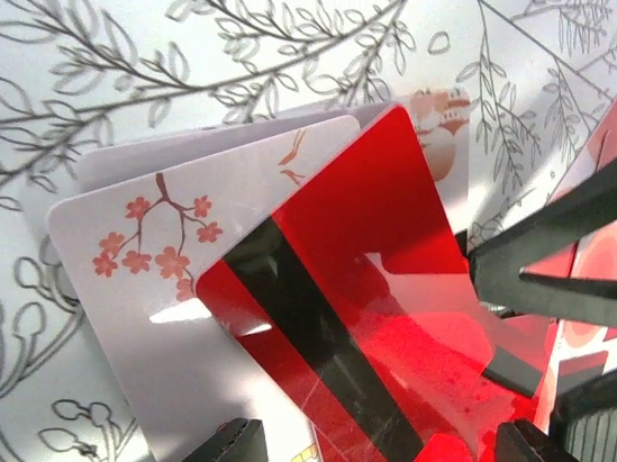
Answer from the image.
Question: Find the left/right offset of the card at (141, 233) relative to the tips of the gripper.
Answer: 3.7 cm left.

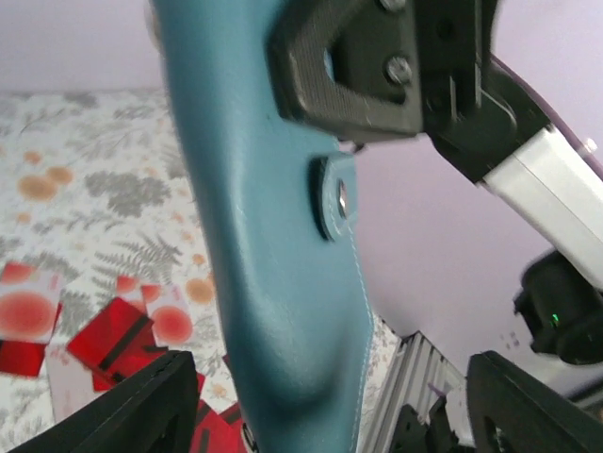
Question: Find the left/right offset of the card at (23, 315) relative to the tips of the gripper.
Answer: 30.7 cm left.

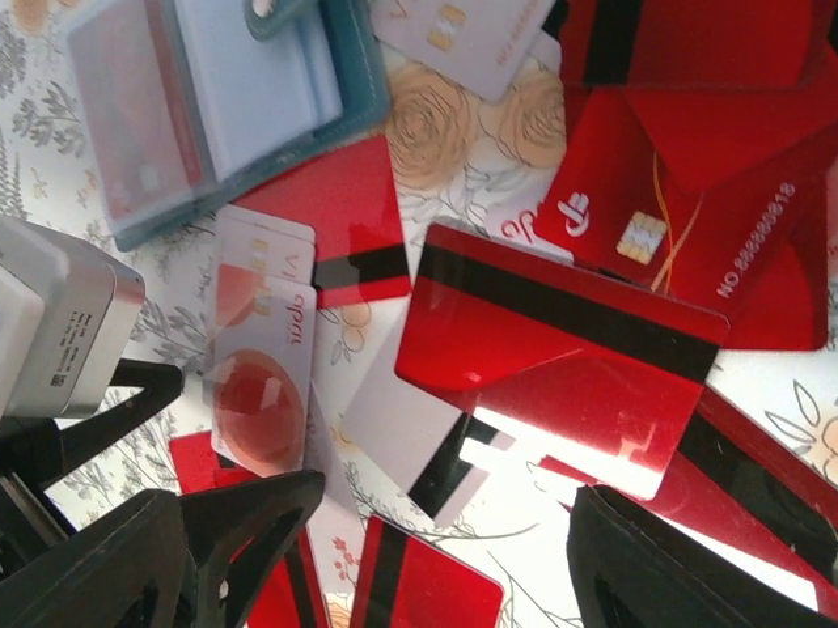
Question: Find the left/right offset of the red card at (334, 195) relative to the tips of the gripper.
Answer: 1.8 cm left.

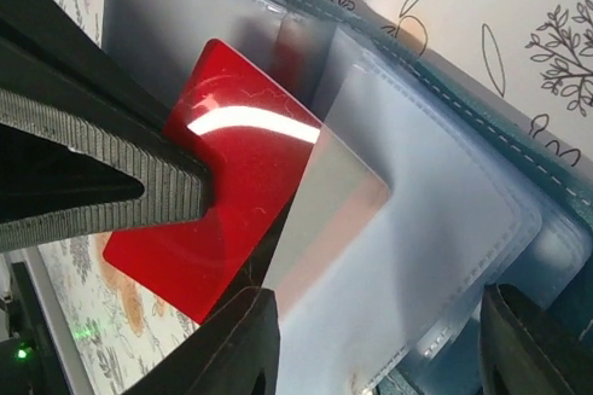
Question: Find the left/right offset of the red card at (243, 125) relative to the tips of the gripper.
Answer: 3.4 cm left.

